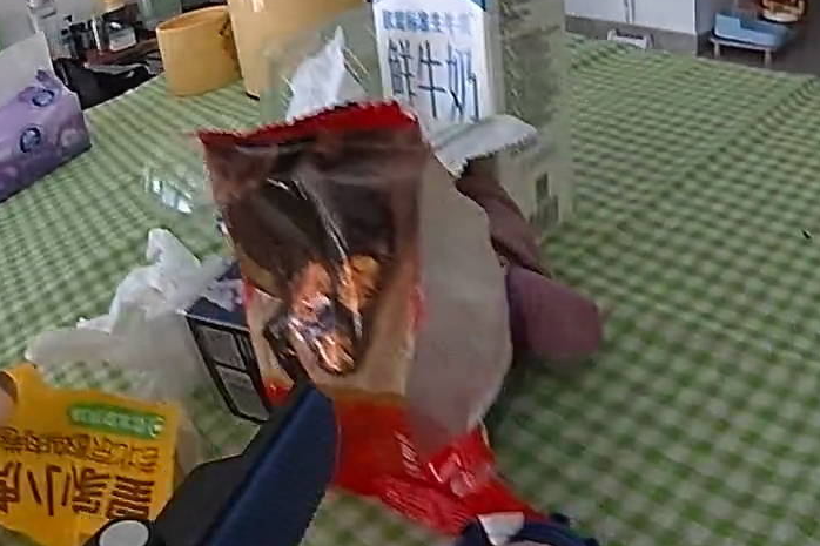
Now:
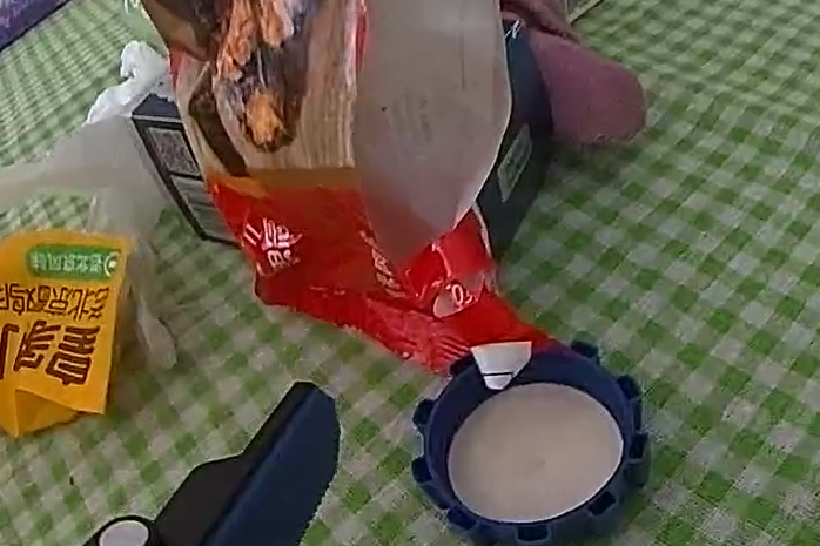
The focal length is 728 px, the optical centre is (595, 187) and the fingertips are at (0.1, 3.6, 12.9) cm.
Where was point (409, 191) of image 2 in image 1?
[434, 407]
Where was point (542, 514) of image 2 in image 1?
out of view
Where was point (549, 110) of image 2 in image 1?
[526, 334]
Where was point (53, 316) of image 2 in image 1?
[100, 464]
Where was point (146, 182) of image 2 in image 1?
[191, 366]
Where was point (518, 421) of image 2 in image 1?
out of view
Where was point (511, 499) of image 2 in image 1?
out of view
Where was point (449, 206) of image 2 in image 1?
[461, 417]
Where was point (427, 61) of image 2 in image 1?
[452, 318]
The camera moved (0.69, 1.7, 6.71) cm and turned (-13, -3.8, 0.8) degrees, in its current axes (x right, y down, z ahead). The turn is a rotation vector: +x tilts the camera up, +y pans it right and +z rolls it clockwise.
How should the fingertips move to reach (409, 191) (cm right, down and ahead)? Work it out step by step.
In image 1: (434, 407)
Lens distortion: too large to triangulate
Depth ~ 14.8 cm
Right of the camera = (x - centre x) * depth / focal length = (409 - 595) * 14.8 / 728 = -3.8 cm
Down from the camera = (y - centre y) * depth / focal length = (191 - 187) * 14.8 / 728 = 0.1 cm
From the fingertips = (right, down, depth) - fingertips = (-3.8, 0.1, 14.8) - (0.1, 3.6, 12.9) = (-3.9, -3.5, 1.9) cm
Between the fingers? no
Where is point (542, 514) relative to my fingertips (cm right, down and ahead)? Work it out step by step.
In image 1: out of view, so can't triangulate
Depth ~ 14.9 cm
Right of the camera ~ -1.2 cm
Down from the camera ~ 7.3 cm
From the fingertips = (right, down, depth) - fingertips = (-1.2, 7.3, 14.9) - (0.1, 3.6, 12.9) = (-1.3, 3.7, 2.0) cm
Between the fingers? no
